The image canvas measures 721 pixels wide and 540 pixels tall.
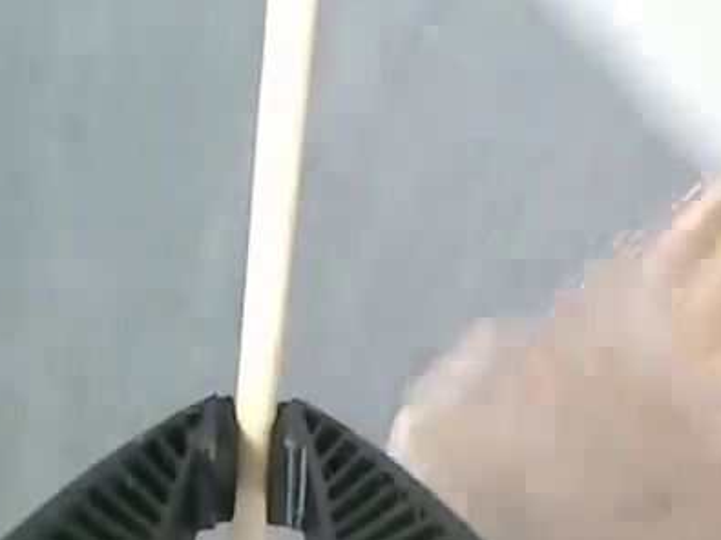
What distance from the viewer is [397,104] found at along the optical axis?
0.350 meters

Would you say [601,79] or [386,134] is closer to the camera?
[386,134]

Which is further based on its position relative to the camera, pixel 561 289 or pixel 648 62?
pixel 648 62

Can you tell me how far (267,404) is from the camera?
13.0 cm

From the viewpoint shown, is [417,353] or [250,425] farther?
[417,353]

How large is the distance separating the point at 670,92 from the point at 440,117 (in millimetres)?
105

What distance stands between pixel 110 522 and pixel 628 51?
13.52 inches

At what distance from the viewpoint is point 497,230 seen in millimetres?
342

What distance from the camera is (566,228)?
1.154ft

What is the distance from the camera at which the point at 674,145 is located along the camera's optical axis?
1.256 feet

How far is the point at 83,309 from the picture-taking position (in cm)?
28.4

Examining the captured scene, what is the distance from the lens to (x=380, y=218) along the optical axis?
1.081 feet

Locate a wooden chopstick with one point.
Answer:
[283,124]

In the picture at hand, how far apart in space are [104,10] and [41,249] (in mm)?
104

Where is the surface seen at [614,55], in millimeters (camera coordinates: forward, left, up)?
(385, -115, 97)

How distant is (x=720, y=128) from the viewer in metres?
0.368

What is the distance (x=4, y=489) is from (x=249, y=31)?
0.658 feet

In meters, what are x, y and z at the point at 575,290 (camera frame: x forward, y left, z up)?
(0.342, -0.088, -0.009)
